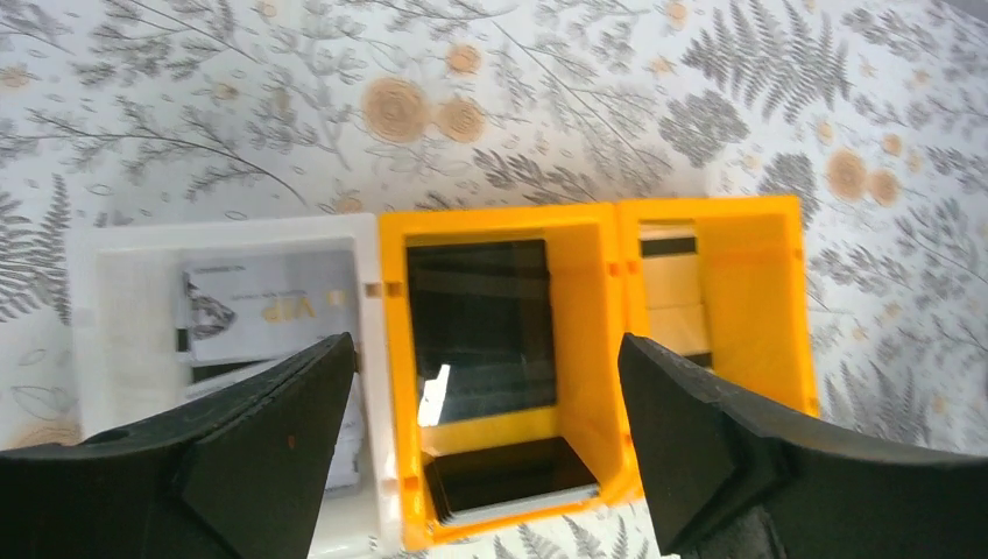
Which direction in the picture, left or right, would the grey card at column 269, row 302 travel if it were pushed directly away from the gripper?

left

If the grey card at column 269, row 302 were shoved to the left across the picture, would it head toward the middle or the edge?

the edge

